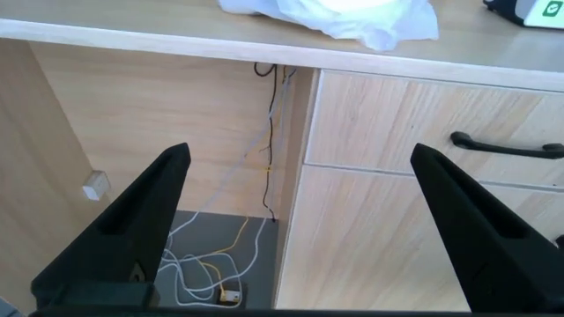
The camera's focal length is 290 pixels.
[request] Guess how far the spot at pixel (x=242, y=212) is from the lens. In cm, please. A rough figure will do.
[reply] Around 129cm.
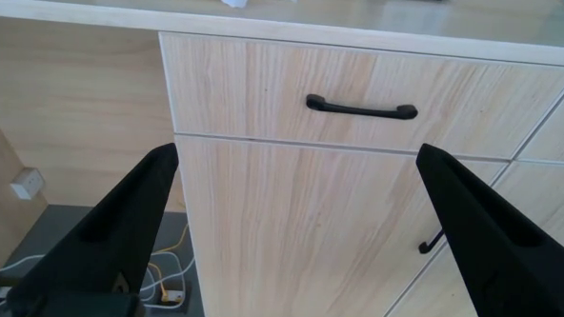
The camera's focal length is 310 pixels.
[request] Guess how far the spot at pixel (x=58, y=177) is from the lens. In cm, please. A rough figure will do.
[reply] Around 119cm.
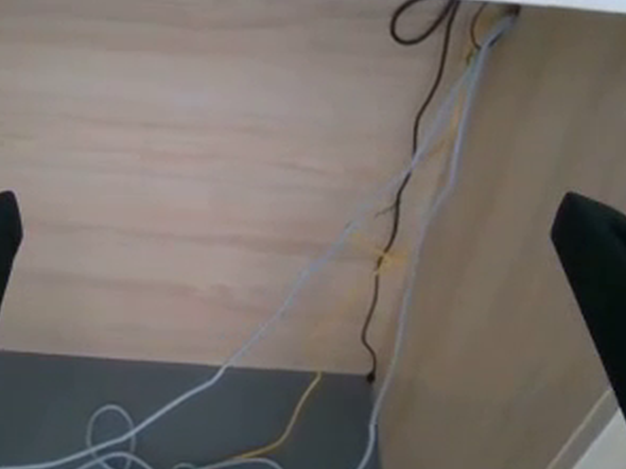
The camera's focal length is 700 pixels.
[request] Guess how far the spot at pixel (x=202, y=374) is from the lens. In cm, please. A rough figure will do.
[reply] Around 126cm.
